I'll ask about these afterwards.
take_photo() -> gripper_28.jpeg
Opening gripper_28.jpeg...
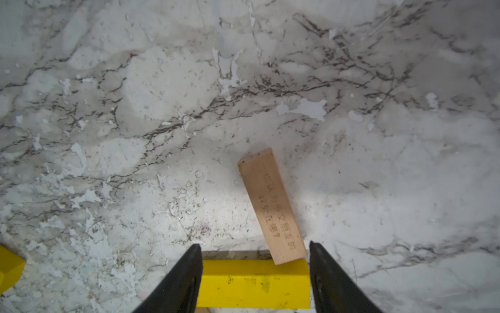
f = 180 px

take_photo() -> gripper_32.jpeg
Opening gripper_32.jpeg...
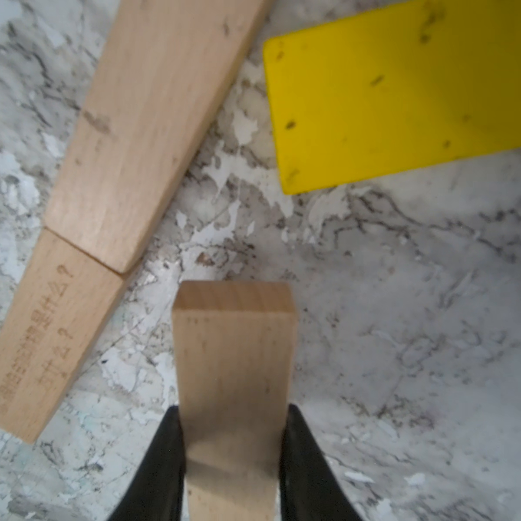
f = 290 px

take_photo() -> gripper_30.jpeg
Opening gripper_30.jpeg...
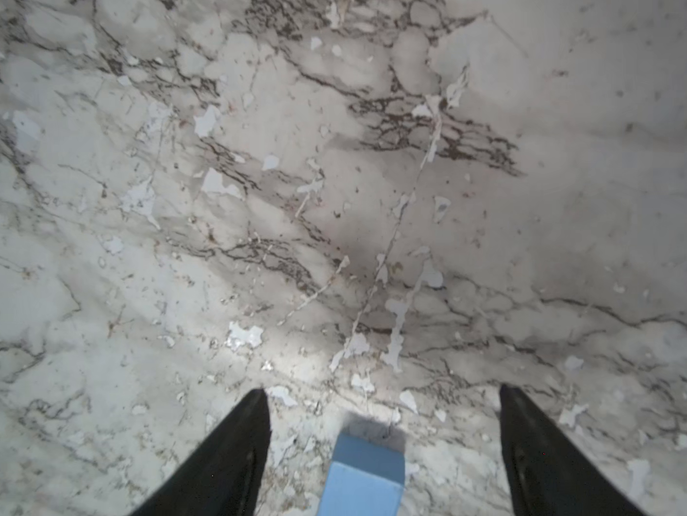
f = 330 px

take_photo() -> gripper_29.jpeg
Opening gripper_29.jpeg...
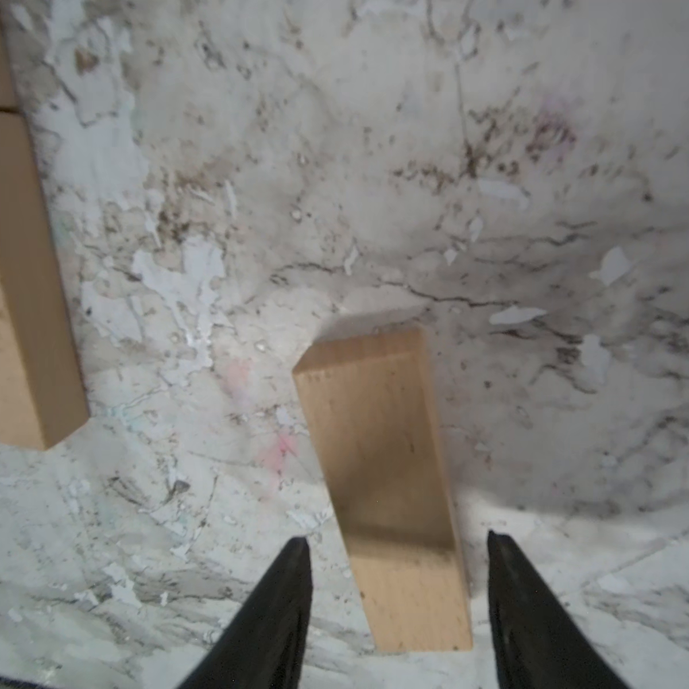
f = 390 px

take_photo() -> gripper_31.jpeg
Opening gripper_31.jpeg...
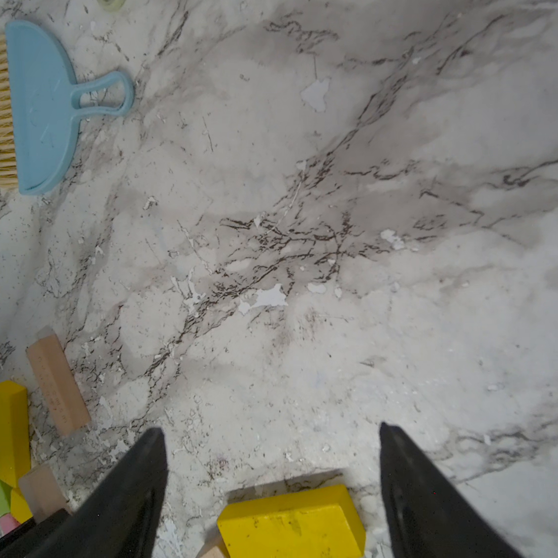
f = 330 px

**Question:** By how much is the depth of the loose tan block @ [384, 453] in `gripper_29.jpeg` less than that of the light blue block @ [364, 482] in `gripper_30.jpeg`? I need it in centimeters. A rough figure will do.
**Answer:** 3

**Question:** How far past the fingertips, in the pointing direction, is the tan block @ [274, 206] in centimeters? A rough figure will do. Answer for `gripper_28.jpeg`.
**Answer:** 3

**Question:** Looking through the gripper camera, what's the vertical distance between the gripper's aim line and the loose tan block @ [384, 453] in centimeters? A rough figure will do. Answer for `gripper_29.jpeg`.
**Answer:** up by 3

